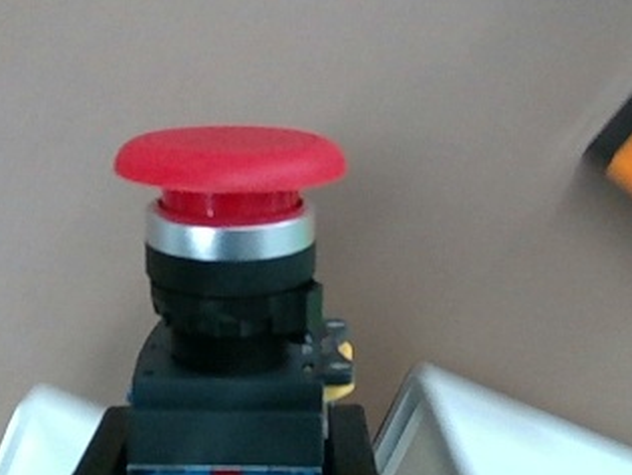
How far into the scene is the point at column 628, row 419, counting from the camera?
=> Roughly 43.3 centimetres.
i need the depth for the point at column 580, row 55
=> Roughly 37.6 centimetres.
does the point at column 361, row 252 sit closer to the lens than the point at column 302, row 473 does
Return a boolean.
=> False
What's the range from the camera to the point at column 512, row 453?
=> Roughly 36.5 centimetres.
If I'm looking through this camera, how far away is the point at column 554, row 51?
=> Roughly 37.5 centimetres.
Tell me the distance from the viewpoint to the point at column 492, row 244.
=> Roughly 40.3 centimetres.
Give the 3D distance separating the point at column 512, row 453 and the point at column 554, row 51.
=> Roughly 18.9 centimetres.
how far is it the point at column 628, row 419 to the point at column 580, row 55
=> Roughly 19.8 centimetres.
